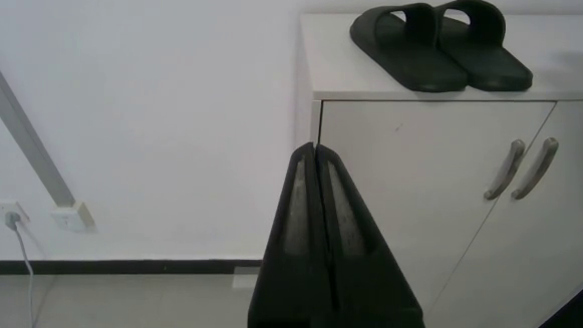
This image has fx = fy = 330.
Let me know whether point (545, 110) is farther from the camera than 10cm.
Yes

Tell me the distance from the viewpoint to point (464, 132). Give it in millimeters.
It's about 325mm away.

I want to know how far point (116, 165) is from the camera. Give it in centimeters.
Roughly 65.6cm.

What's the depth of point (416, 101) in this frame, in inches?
Maybe 11.7in.

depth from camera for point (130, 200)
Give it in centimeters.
Its depth is about 71.7cm.

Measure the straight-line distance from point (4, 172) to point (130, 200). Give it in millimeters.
It's about 252mm.

